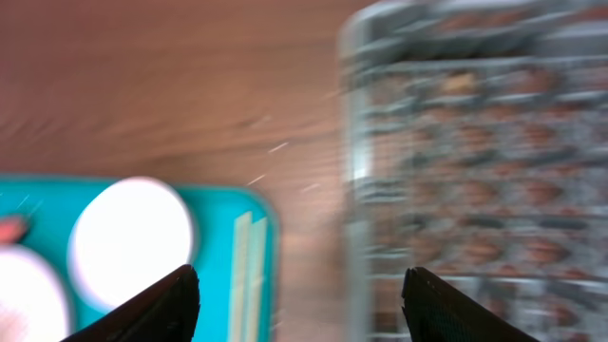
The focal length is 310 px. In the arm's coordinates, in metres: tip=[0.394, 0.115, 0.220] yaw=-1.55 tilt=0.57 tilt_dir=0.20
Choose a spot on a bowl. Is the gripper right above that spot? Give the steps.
Bowl: at (128, 237)
Where the gripper would land: (327, 233)
Offset right in the picture ≈ -0.191 m
Offset up in the picture ≈ -0.003 m
Picture right, in the arm's axes = (cos(yaw), sin(yaw)) = (cos(-1.55), sin(-1.55)) = (0.021, -1.000)
Picture up, in the arm's axes = (-sin(yaw), cos(yaw)) = (1.000, 0.021)
Move = offset right × picture right + offset up × picture up = -0.191 × (0.021, -1.000) + (-0.003) × (1.000, 0.021) = (-0.007, 0.191) m
Target = tip + move = (0.394, 0.115) + (-0.007, 0.191) = (0.387, 0.306) m
Length of the move = √((-0.007)² + 0.191²) = 0.191 m
Lined up (within 0.02 m)? 0.191 ≥ 0.02, so no
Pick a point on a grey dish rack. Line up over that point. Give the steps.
Grey dish rack: at (475, 142)
Where the gripper would land: (327, 233)
Offset right in the picture ≈ 0.147 m
Offset up in the picture ≈ 0.089 m
Picture right, in the arm's axes = (cos(yaw), sin(yaw)) = (cos(-1.55), sin(-1.55)) = (0.021, -1.000)
Picture up, in the arm's axes = (-sin(yaw), cos(yaw)) = (1.000, 0.021)
Move = offset right × picture right + offset up × picture up = 0.147 × (0.021, -1.000) + 0.089 × (1.000, 0.021) = (0.092, -0.145) m
Target = tip + move = (0.394, 0.115) + (0.092, -0.145) = (0.486, -0.030) m
Length of the move = √(0.092² + (-0.145)²) = 0.172 m
Lined up already (within 0.02 m)? 0.172 ≥ 0.02, so no
